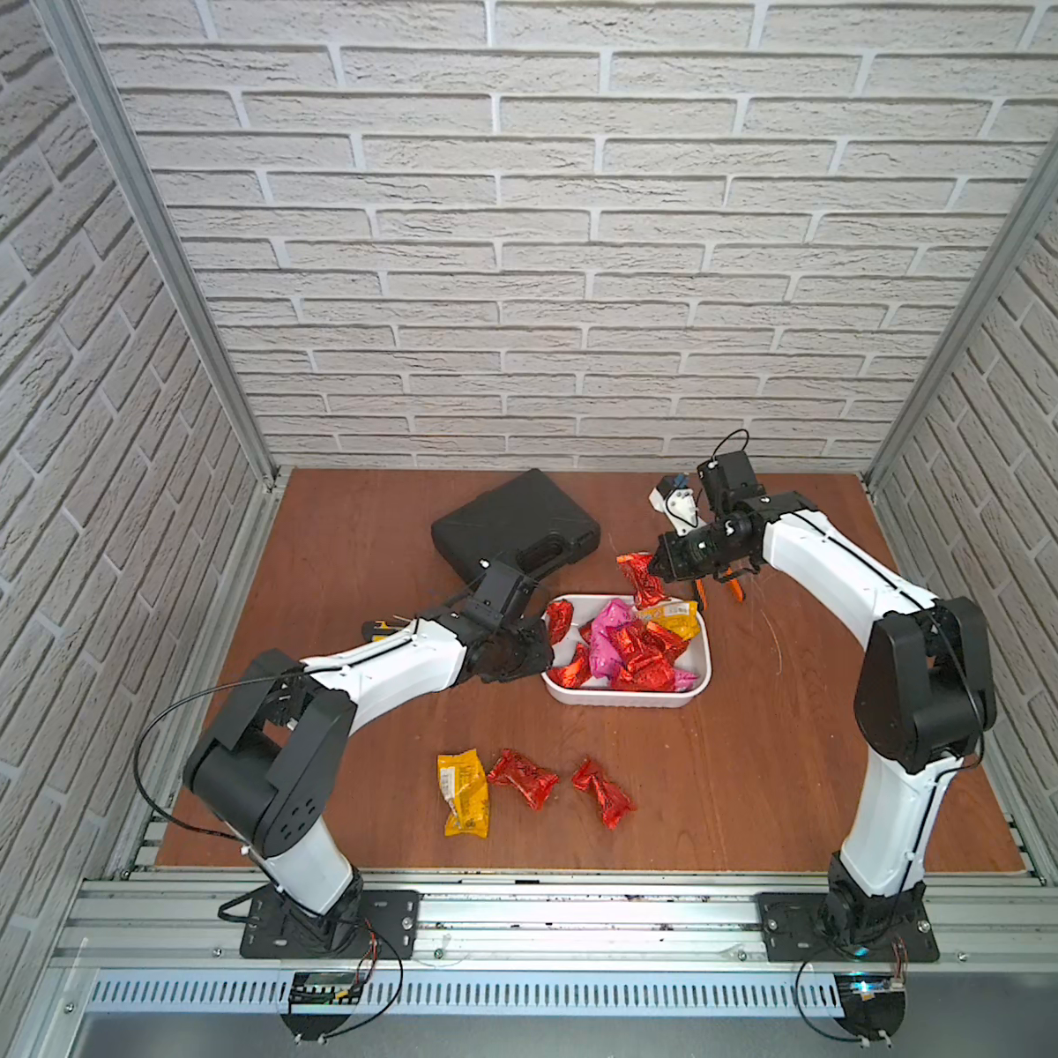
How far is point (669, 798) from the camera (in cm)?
85.7
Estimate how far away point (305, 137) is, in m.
0.813
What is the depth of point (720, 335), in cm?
104.6
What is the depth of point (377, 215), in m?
0.894
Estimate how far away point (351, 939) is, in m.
0.734
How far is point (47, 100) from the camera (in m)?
0.706
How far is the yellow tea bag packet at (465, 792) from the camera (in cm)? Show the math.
Opposite edges: (459, 750), (471, 835)
Actual span: about 10.5 cm
Span in pixels = sqrt((471 - 459)^2 + (835 - 750)^2) = 86 px
Focal length: about 640 px
Depth = focal length * actual span / span in pixels = 640 * 10.5 / 86 = 78.1 cm
